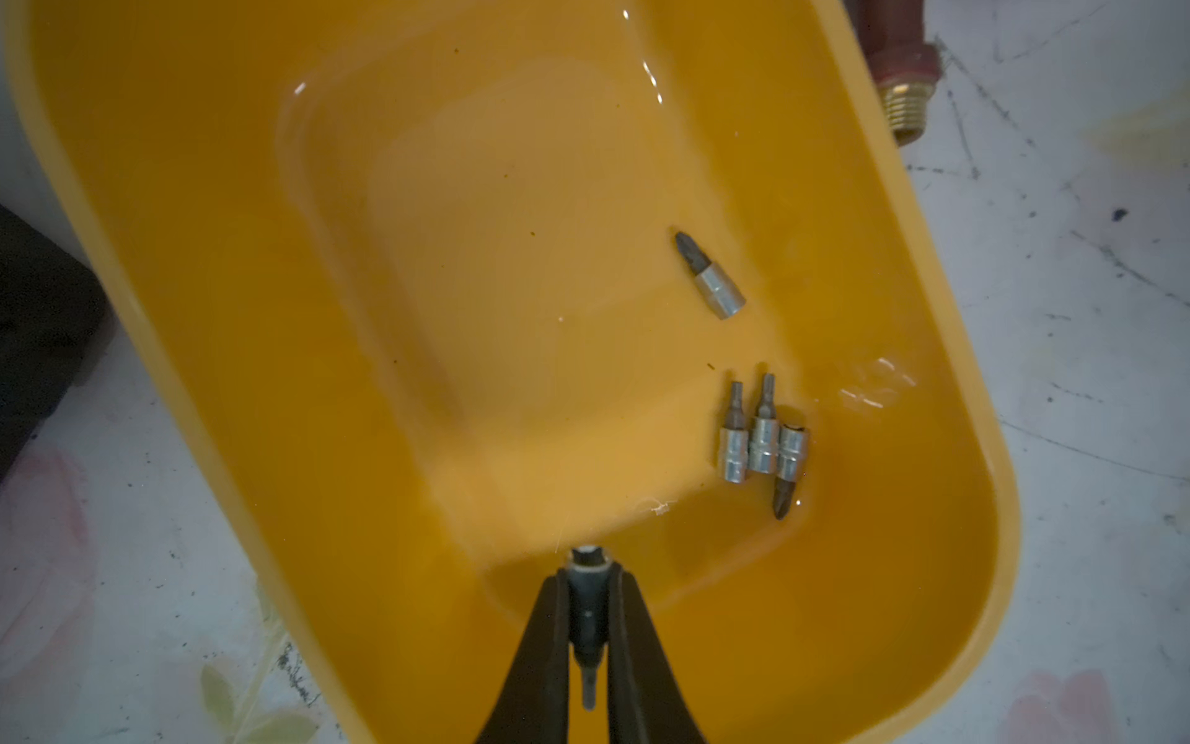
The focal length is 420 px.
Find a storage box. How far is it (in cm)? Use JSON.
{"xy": [193, 258], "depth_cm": 10.5}
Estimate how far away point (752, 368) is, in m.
0.16
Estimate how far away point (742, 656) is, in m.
0.13
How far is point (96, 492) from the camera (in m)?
0.16
